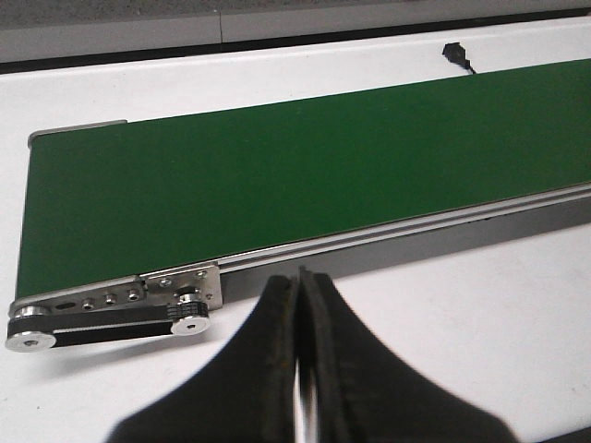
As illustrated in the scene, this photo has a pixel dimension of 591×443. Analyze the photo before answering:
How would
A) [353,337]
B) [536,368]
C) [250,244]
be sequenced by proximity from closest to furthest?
1. [353,337]
2. [250,244]
3. [536,368]

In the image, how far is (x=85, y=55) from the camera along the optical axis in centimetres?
54.6

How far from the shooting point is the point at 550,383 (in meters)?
0.36

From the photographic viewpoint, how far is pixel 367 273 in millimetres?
403

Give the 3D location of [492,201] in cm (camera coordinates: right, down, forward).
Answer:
(15.8, -0.1, 36.8)

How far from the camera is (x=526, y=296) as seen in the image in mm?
401

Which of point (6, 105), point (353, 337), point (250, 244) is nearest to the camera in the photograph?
point (353, 337)

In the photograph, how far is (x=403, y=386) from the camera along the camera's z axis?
2.59 inches

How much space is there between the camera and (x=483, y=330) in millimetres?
381

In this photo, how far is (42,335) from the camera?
0.927ft

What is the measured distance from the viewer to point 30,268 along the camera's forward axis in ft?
1.01

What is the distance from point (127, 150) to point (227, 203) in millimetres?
99

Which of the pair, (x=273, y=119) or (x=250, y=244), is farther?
(x=273, y=119)

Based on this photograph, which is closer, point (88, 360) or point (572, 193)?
point (88, 360)

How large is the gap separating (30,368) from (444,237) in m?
0.35

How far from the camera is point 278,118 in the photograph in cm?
40.9

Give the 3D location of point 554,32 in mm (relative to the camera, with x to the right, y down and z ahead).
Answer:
(361, -238, 642)

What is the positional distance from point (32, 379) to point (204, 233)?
0.531ft

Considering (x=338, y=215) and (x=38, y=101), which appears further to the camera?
(x=38, y=101)

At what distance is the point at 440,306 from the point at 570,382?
0.361 feet

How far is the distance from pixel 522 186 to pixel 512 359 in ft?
0.46

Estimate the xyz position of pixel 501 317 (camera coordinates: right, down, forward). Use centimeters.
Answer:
(17.4, 9.7, 38.8)

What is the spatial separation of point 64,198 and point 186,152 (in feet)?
0.32
